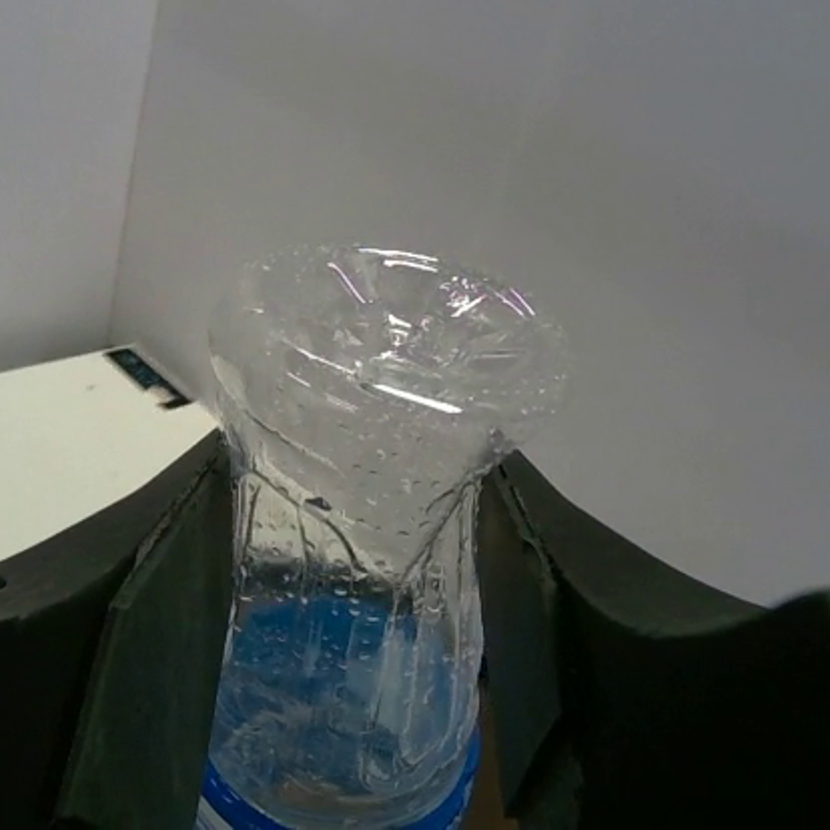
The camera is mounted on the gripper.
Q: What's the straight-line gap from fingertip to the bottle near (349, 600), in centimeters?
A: Estimated at 2.8 centimeters.
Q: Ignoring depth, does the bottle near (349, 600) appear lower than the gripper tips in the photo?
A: Yes.
